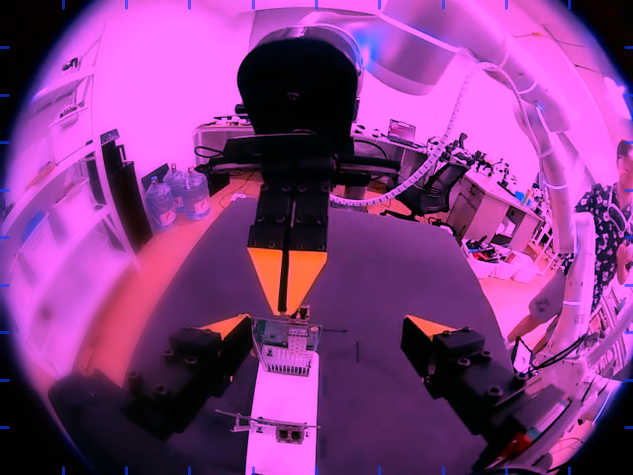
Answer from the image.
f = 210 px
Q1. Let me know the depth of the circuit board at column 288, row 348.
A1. ~0.5 feet

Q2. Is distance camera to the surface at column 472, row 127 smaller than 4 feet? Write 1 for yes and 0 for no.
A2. 0

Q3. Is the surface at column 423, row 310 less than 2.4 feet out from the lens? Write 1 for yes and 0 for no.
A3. 1

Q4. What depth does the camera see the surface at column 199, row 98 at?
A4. ~5.7 feet

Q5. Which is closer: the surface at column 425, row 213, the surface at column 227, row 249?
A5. the surface at column 227, row 249

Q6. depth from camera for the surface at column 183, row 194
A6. ~5.1 feet

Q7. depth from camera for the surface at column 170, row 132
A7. ~5.2 feet

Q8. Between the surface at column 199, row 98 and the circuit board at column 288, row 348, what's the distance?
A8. ~9.5 feet

